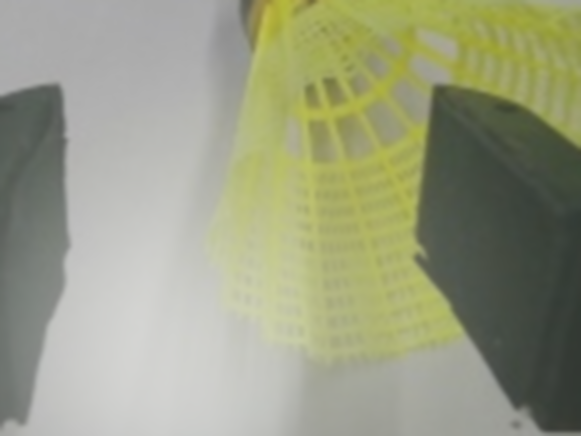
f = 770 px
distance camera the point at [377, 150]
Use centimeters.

about 14.6 centimetres

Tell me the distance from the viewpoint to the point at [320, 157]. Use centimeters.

about 14.7 centimetres

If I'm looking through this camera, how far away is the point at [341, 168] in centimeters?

about 14.5 centimetres

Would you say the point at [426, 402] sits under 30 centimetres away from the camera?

yes

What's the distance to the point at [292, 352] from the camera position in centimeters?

about 13.1 centimetres

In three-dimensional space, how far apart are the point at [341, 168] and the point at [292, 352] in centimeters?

about 3.6 centimetres

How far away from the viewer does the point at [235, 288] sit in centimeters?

about 13.6 centimetres

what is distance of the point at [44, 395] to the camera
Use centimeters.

about 12.9 centimetres

